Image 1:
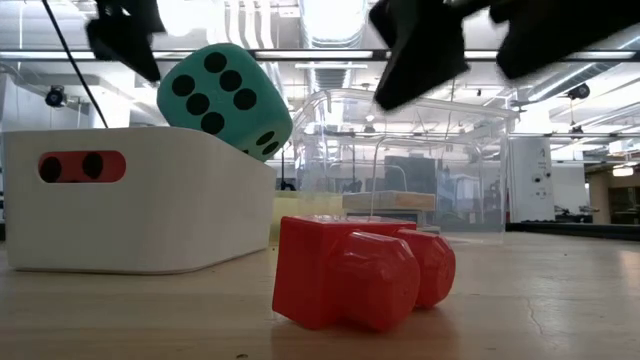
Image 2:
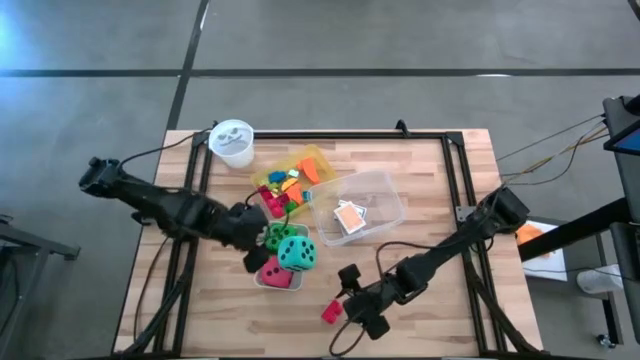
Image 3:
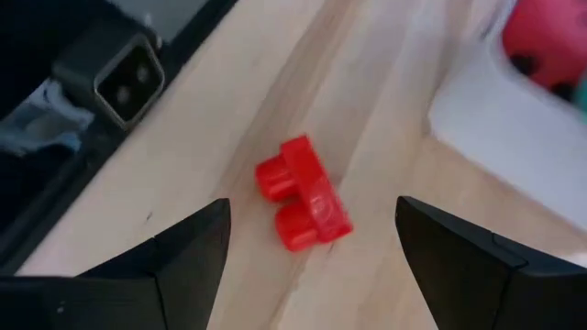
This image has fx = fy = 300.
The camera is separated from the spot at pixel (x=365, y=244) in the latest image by 7.6 inches.
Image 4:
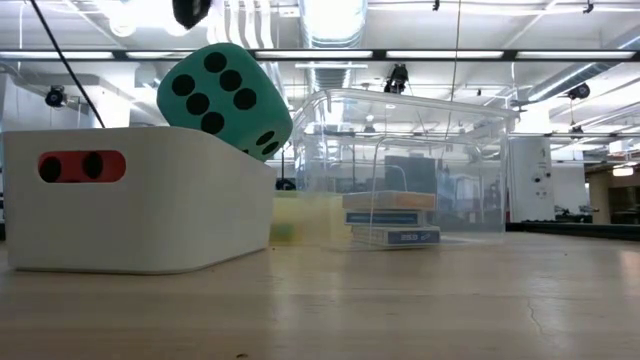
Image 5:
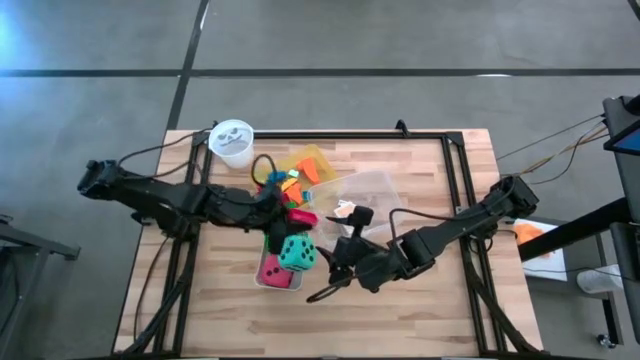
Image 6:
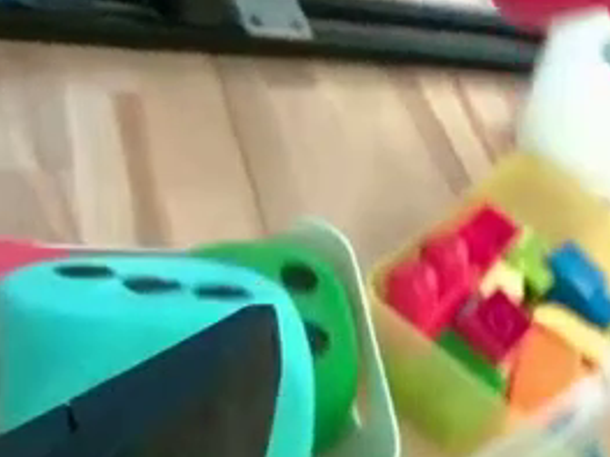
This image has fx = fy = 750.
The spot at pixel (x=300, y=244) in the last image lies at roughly 14.4 inches from the camera.
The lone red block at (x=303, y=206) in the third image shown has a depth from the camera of 6.7 inches.
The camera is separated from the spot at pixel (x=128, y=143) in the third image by 7.6 inches.
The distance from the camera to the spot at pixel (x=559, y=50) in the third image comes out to 6.6 inches.
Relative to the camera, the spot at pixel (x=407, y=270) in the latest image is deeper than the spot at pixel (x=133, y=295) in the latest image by 6.7 inches.
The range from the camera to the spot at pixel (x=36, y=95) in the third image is 7.5 inches.
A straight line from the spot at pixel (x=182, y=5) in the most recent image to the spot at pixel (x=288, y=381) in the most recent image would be 15.0 inches long.
